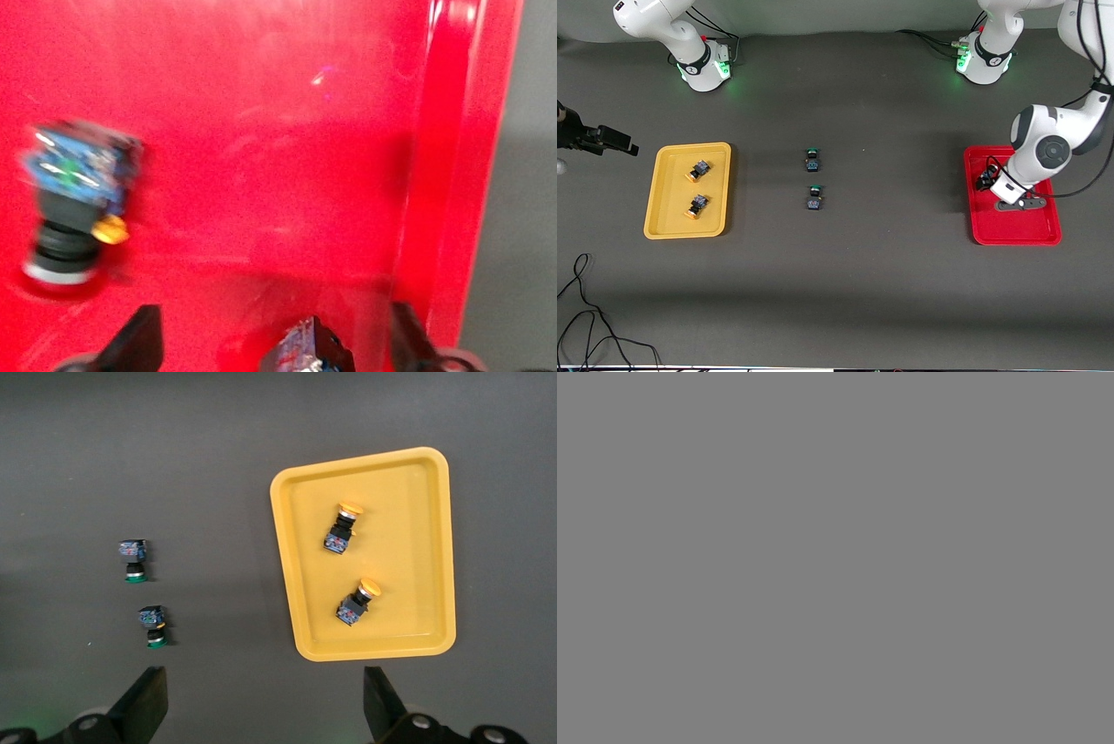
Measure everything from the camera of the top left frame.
Prompt: camera to the red tray seen at (280, 68) distance pls
(in centimeters) Leave out the unit.
Response: 18.1

Prompt: In camera terms, does the TCP go up or down to point at the red tray seen at (280, 68)?
Response: up

